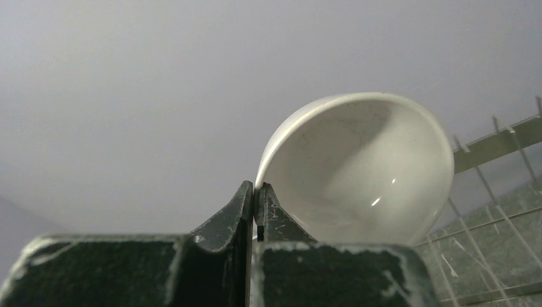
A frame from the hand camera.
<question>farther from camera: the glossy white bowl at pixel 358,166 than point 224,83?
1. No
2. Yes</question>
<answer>1</answer>
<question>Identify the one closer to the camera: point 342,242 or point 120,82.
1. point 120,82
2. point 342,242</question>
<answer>2</answer>
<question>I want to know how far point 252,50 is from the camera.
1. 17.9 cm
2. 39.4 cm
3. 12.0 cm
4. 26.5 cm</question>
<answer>2</answer>
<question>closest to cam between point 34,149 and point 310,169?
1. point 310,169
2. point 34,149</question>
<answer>1</answer>
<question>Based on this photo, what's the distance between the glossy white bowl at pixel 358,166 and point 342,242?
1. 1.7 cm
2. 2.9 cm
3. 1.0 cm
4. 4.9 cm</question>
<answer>4</answer>
